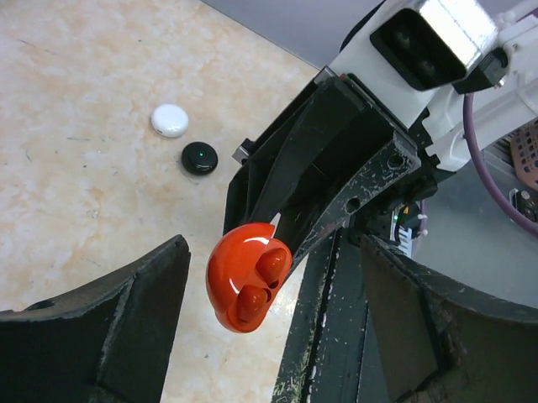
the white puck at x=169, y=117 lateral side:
left
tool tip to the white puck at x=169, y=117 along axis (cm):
29
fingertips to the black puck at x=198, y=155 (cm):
31
